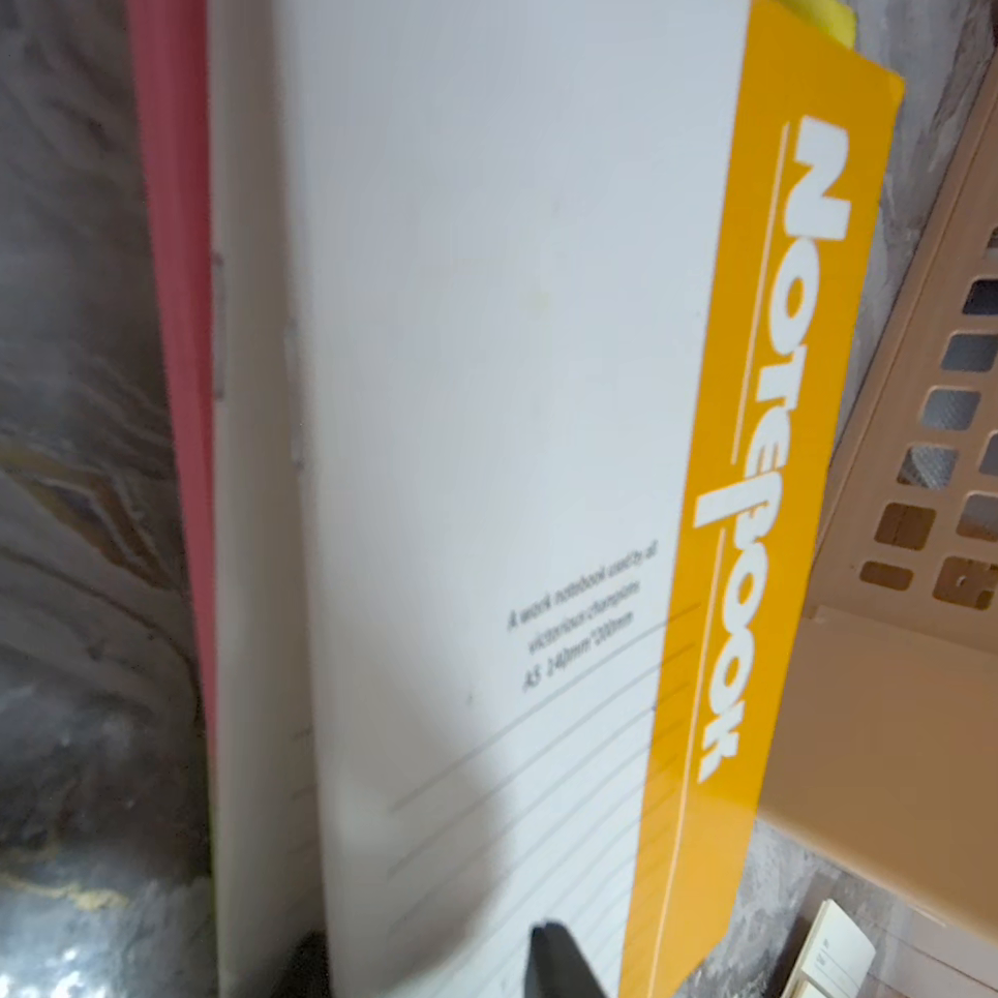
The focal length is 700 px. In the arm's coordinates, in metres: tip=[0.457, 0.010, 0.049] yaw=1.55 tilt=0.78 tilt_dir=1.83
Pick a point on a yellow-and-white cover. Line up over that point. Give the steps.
Yellow-and-white cover: pixel (587, 127)
Spot straight below the gripper: (436, 956)
Offset right in the image ~ 0.020 m
Offset up in the image ~ 0.097 m
Image right, in the arm's axes = (cos(yaw), sin(yaw)) = (cos(1.55), sin(1.55)) = (0.021, 1.000)
Image up, in the arm's axes = (-sin(yaw), cos(yaw)) = (-1.000, 0.021)
Move = offset right * image right + offset up * image up = 0.020 * (0.021, 1.000) + 0.097 * (-1.000, 0.021) = (-0.097, 0.022) m
Goal = tip + move = (0.457, 0.010) + (-0.097, 0.022) = (0.360, 0.032) m
Length of the move = sqrt((-0.097)**2 + 0.022**2) = 0.099 m
Already lined up (within 0.02 m)? 0.099 >= 0.02, so no
